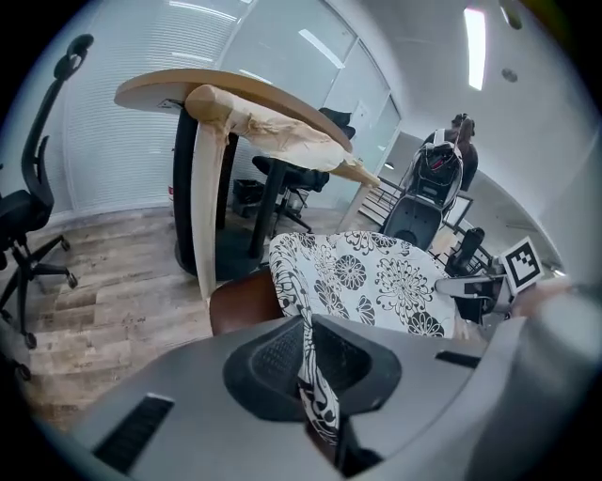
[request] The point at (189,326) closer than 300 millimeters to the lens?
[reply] No.
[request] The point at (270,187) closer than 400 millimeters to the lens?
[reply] No.
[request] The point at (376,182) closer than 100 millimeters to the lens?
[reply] No.
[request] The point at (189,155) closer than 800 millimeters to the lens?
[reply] Yes.
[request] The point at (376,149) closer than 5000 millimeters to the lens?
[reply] Yes.
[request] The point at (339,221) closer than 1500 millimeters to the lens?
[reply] No.
